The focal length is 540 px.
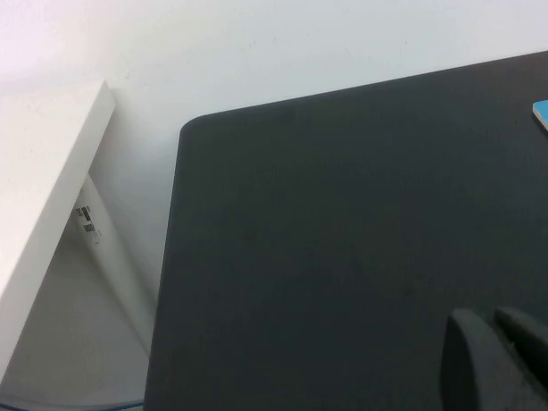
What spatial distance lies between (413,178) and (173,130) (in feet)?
0.929

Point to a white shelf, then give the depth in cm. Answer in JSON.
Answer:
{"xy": [37, 205], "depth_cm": 41.7}

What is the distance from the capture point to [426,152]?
48.6 centimetres

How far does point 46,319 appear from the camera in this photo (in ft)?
2.293

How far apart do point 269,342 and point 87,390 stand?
21.08 inches

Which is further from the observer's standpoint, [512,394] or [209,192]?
[209,192]

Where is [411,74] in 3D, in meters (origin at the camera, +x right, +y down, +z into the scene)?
(0.150, -0.144, 0.599)

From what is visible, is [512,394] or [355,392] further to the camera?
[355,392]

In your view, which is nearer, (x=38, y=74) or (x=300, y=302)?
(x=300, y=302)

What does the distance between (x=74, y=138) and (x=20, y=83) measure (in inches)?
5.23

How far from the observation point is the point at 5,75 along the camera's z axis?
0.562m

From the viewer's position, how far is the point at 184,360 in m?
0.355

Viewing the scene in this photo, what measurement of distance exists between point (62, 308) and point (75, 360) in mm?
101

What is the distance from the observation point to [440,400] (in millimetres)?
305

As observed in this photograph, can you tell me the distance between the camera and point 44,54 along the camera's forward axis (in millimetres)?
550

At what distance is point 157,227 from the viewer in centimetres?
69.2

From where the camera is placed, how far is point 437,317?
34.7 cm

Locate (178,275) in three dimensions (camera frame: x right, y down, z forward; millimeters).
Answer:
(-74, 54, 417)
